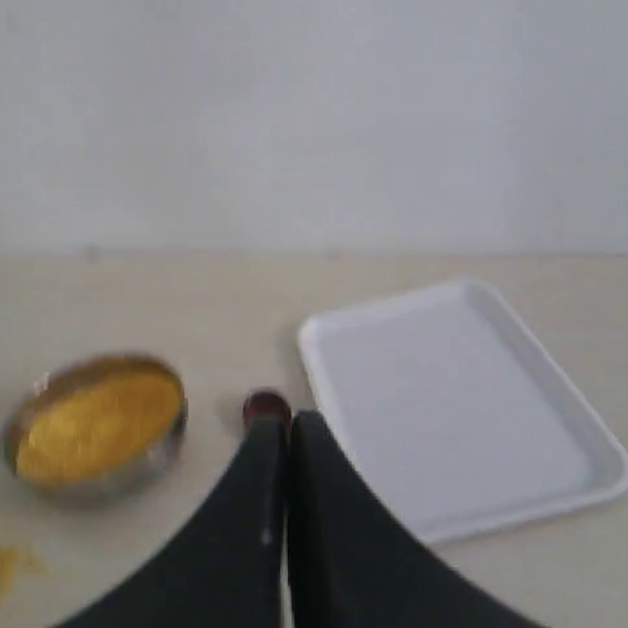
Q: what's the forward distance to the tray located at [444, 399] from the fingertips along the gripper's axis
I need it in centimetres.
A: Around 36.7 centimetres.
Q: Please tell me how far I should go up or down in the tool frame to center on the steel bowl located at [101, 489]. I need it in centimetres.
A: 21.9 centimetres down.
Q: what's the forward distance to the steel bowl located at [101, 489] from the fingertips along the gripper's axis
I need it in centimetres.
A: Around 27.4 centimetres.
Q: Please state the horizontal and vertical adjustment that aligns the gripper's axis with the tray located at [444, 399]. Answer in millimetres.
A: 134 millimetres to the right / 203 millimetres down.
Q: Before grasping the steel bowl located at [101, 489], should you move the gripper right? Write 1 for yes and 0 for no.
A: 0
